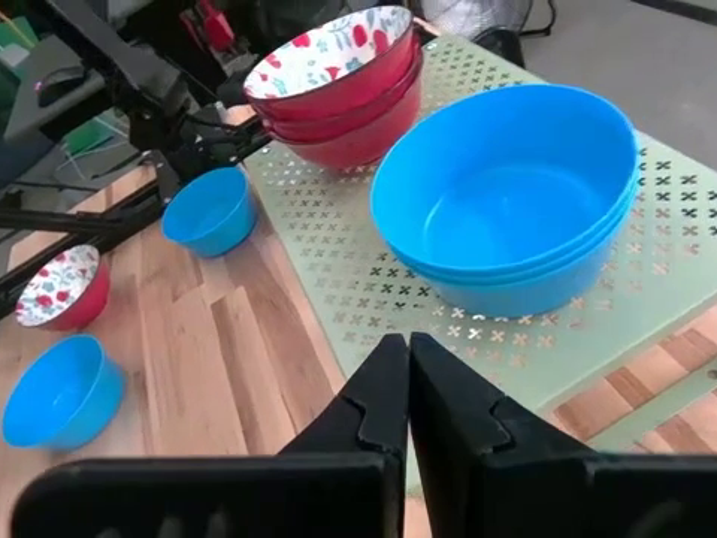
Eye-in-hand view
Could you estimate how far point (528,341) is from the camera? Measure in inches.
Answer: 8.9
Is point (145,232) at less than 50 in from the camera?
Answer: Yes
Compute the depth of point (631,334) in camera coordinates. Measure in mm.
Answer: 210
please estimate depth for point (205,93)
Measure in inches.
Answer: 42.3
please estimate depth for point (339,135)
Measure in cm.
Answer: 29.4
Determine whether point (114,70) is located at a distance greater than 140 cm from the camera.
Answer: No
